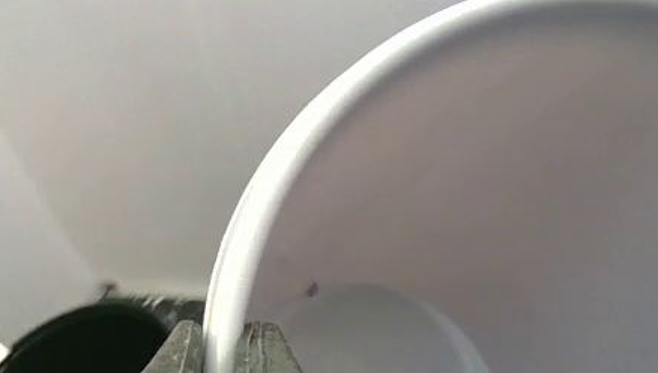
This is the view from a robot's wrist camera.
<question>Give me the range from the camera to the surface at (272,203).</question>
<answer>As far as I can tell, the surface at (272,203) is 0.133 m from the camera.</answer>
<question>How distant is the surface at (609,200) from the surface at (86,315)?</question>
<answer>The surface at (86,315) and the surface at (609,200) sit about 0.582 m from each other.</answer>
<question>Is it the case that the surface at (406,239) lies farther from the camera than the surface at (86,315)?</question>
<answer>no</answer>
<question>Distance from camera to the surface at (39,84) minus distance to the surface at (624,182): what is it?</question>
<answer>The extra depth of the surface at (39,84) over the surface at (624,182) is 0.687 m.</answer>
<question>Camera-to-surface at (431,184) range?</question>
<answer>In this image, the depth of the surface at (431,184) is roughly 0.213 m.</answer>
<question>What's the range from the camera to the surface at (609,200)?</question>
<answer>The surface at (609,200) is at a depth of 0.224 m.</answer>
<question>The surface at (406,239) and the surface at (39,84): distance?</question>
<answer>The surface at (406,239) and the surface at (39,84) are 0.830 m apart.</answer>
